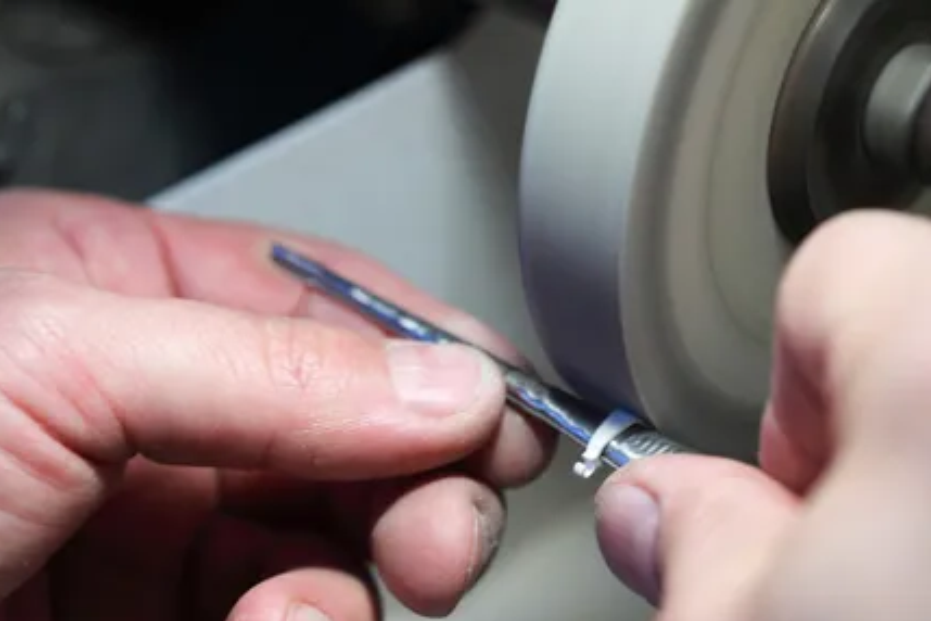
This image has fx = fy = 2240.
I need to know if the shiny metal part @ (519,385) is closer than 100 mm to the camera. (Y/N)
N.
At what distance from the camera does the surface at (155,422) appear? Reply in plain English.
The depth is 327 mm.
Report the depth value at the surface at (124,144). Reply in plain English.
The camera is 475 mm from the surface at (124,144).
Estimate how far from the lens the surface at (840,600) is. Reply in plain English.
241 mm, roughly.
